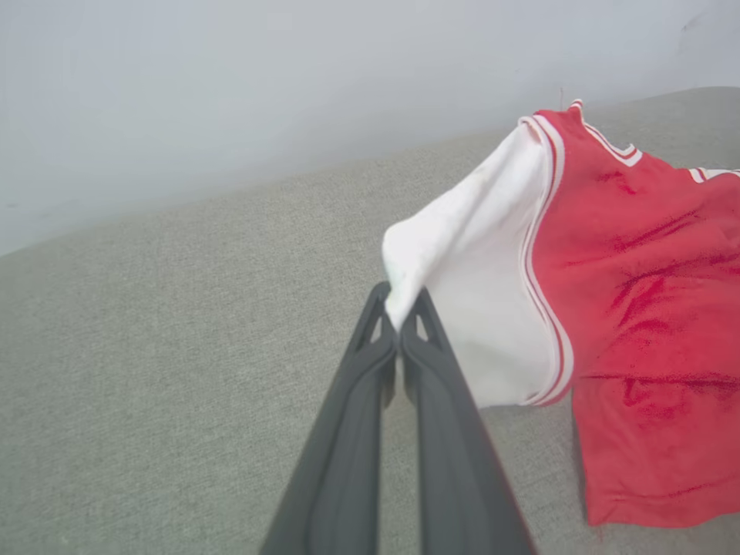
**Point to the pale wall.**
(231, 92)

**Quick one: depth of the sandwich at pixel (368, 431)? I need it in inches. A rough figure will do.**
can't see any sandwich

